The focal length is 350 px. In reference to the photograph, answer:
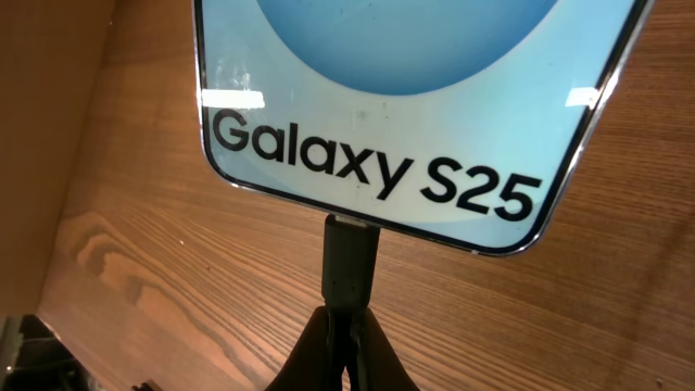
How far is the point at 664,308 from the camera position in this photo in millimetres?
221

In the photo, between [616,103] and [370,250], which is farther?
[616,103]

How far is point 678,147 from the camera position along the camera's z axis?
0.751 feet

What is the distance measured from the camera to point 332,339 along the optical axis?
0.256 feet

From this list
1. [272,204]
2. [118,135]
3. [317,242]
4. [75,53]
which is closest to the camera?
[317,242]

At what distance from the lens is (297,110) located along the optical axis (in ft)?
0.207

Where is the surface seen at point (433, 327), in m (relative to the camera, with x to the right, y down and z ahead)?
(0.075, 0.111, 0.293)

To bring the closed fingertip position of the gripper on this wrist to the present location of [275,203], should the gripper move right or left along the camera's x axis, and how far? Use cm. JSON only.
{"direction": "left", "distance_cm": 7.8}

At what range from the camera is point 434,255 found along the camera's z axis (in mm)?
301

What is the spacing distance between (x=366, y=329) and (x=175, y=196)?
1.621 ft

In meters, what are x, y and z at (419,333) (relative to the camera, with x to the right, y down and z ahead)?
(0.064, 0.119, 0.298)

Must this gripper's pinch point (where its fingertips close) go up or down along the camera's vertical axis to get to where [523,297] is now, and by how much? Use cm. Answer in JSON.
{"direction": "down", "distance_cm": 4.2}

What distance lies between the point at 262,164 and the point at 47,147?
0.813m

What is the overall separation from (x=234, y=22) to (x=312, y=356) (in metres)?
0.062

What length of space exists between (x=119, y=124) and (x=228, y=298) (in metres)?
0.410

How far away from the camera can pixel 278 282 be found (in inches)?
15.13

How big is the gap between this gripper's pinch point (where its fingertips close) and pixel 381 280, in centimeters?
23.5

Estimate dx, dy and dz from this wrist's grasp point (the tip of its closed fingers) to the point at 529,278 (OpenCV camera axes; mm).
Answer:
(139, 28, 167)

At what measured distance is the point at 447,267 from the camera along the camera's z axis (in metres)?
0.294

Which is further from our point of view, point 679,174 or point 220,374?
point 220,374

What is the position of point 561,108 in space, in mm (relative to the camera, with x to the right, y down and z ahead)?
(31, -12, 50)

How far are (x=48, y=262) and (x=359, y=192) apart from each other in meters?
0.884

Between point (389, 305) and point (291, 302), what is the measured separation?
11.2cm

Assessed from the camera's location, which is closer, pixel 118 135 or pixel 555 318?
pixel 555 318

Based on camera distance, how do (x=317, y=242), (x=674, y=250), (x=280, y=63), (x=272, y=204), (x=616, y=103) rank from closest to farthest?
(x=280, y=63) < (x=674, y=250) < (x=616, y=103) < (x=317, y=242) < (x=272, y=204)

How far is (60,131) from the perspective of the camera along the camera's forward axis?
2.210 ft

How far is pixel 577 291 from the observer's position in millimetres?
246
